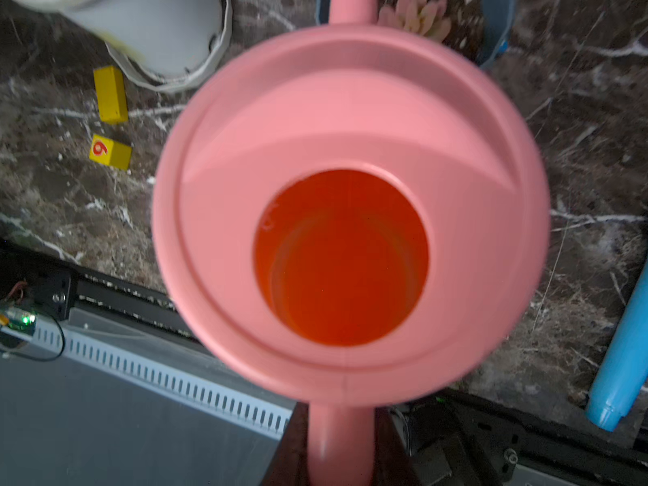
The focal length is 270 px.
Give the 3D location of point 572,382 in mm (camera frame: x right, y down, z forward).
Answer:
(287, 149, 295)

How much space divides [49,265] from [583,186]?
0.684m

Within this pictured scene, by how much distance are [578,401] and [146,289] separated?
55.5 centimetres

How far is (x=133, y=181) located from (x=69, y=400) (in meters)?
0.310

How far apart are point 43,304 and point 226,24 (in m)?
0.432

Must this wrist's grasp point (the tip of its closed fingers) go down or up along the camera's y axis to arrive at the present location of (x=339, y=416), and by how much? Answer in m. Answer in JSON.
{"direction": "up", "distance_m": 0.018}

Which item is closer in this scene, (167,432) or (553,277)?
(553,277)

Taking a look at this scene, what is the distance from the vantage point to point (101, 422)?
396mm

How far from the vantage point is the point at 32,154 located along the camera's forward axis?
1.331ft

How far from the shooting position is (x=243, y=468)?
0.362m

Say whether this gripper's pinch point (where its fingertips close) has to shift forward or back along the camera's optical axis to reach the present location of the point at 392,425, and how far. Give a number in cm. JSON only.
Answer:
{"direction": "back", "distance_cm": 3.0}

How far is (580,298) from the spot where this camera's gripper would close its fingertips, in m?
0.344

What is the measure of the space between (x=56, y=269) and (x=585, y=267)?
0.672 m

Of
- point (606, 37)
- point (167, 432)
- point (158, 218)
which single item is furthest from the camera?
point (167, 432)

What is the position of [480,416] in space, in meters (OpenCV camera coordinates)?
(0.173, 0.178, 0.286)

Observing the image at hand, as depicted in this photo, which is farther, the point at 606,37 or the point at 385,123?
the point at 606,37

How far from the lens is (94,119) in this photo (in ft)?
1.266

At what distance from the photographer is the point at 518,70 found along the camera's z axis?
290 millimetres

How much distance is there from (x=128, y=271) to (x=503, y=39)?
0.472 metres

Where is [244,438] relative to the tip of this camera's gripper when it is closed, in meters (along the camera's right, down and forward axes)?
(-0.110, 0.189, 0.266)

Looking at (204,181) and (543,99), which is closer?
(204,181)

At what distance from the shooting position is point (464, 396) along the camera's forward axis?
31.2cm

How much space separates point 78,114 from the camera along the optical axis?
38.9 cm

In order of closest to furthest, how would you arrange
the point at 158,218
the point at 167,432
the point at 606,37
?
the point at 158,218 < the point at 606,37 < the point at 167,432

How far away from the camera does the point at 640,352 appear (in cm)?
25.1

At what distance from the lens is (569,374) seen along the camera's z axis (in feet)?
0.968

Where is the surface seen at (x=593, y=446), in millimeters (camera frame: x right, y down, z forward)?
(309, 217, 291)
